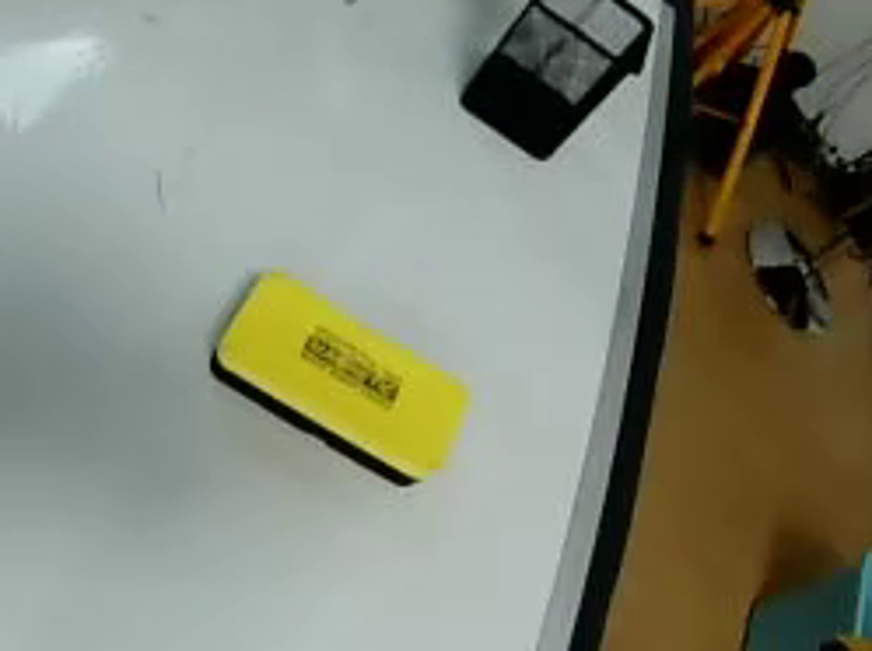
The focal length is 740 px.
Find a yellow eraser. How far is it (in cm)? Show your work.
Position in the image: (295, 351)
Endpoints: (237, 317), (453, 446)
Apparent size = sqrt((453 - 237)^2 + (446 - 317)^2) = 252 px
True size: about 10.9 cm
Distance = focal length * true size / apparent size = 740 * 10.9 / 252 = 32.0 cm
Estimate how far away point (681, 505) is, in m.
1.440
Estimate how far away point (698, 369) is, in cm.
164.2
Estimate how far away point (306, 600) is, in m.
0.291
